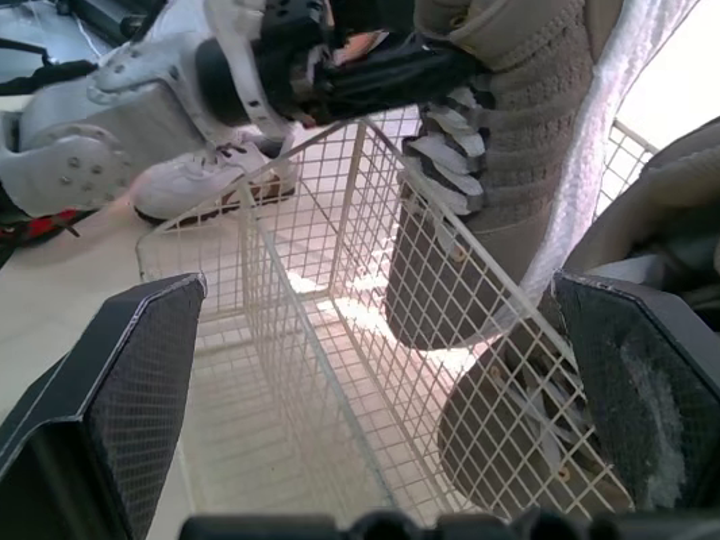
Query: How far off is point (574, 154) from whoever took this picture?
Options: 32.4 centimetres | 47.8 centimetres | 22.0 centimetres | 14.9 centimetres
Result: 22.0 centimetres
Query: Could you work out the distance between point (442, 263) and point (69, 269)?
Options: 152.2 centimetres | 32.0 centimetres | 69.8 centimetres
Result: 32.0 centimetres
Query: What's the distance to point (645, 359) from the camera position?
Options: 14.3 centimetres | 7.4 centimetres
Result: 7.4 centimetres
Query: Point (69, 269) vs point (590, 104): is the first one farther from the camera?
Options: No | Yes
Result: Yes
Query: how far point (80, 344) from point (590, 104)
Options: 10.3 centimetres | 20.3 centimetres
Result: 20.3 centimetres
Query: How far does point (287, 10) lie from the point of view of this shot?
Options: 214.5 centimetres | 23.3 centimetres | 48.8 centimetres | 102.3 centimetres
Result: 23.3 centimetres
Query: Give me the range from the camera to point (80, 344).
Options: 6.8 centimetres | 11.3 centimetres
Result: 6.8 centimetres
Query: Can you measure point (287, 10) to point (645, 359)?
Options: 21.7 centimetres | 10.4 centimetres | 5.0 centimetres
Result: 21.7 centimetres
